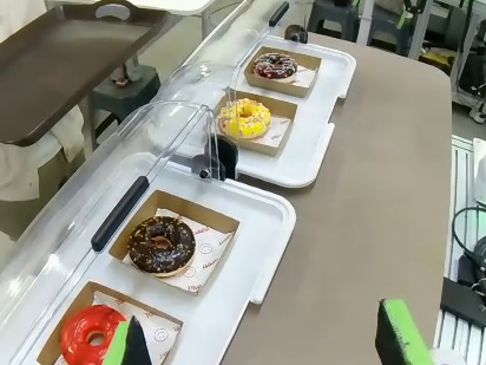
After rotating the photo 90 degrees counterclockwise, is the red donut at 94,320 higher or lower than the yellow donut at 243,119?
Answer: lower
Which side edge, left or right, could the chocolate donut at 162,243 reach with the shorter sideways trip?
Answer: left
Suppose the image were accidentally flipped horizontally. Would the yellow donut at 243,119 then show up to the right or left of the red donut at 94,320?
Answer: left
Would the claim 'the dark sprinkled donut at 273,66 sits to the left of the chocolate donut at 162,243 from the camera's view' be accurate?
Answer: no
